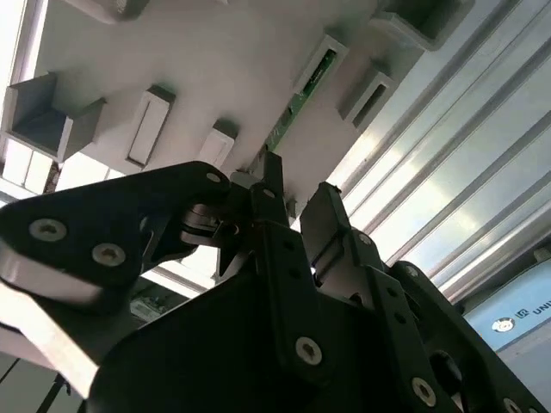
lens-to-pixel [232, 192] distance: 12 cm
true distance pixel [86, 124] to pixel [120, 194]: 16 cm
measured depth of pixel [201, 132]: 24 cm
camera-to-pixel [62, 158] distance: 21 cm
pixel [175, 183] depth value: 10 cm
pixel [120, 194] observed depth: 9 cm
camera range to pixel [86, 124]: 22 cm
